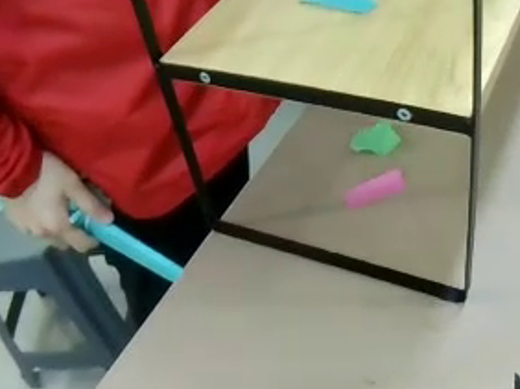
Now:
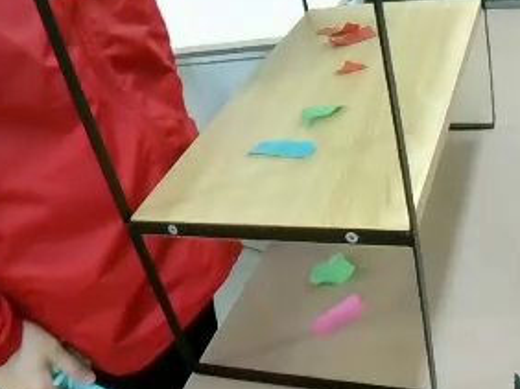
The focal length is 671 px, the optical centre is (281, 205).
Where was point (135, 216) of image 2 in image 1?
[165, 58]
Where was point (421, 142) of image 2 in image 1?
[496, 15]
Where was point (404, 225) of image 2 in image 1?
[466, 109]
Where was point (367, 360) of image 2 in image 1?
[401, 243]
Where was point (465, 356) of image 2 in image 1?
[506, 257]
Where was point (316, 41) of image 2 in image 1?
out of view
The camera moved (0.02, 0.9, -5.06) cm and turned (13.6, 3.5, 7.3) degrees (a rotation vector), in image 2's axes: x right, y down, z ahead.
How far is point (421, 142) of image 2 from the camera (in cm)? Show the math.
In image 1: (496, 15)
Lens distortion: too large to triangulate
Depth ≈ 45.4 cm
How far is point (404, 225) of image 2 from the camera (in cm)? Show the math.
In image 1: (466, 109)
Lens distortion: too large to triangulate
Depth ≈ 38.4 cm
